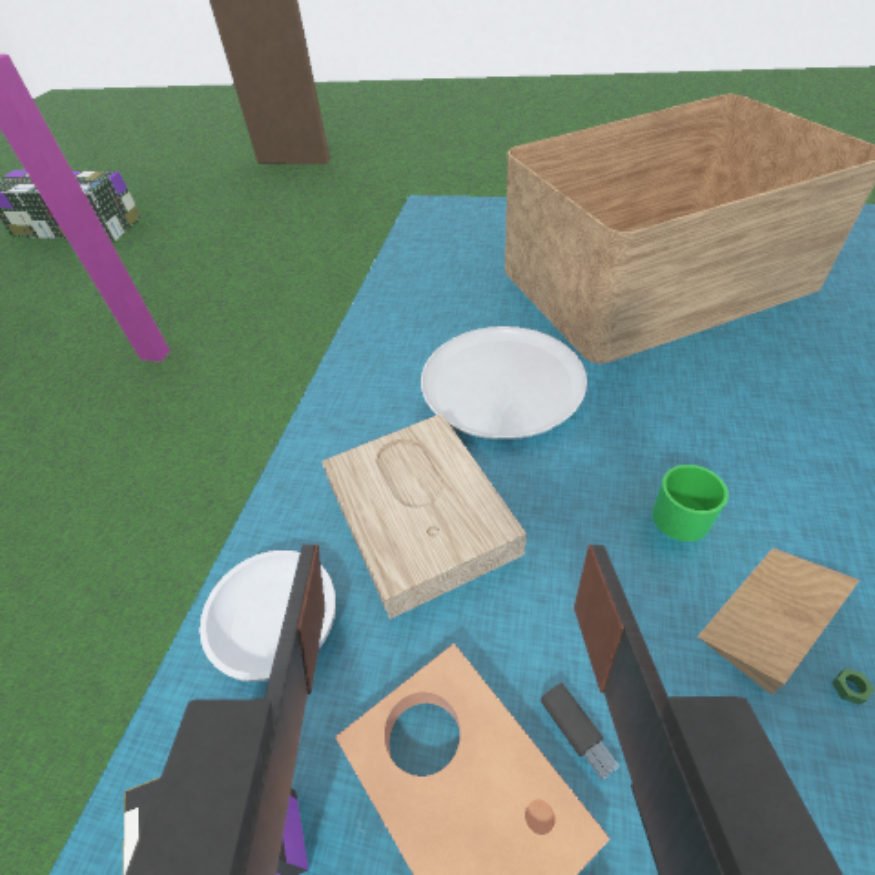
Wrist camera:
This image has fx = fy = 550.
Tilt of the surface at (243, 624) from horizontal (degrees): 0
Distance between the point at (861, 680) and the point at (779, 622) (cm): 4.9
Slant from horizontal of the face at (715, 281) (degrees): 90
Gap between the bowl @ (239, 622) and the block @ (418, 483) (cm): 2.7
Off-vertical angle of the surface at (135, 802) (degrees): 89
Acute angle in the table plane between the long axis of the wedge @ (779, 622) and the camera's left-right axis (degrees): 41
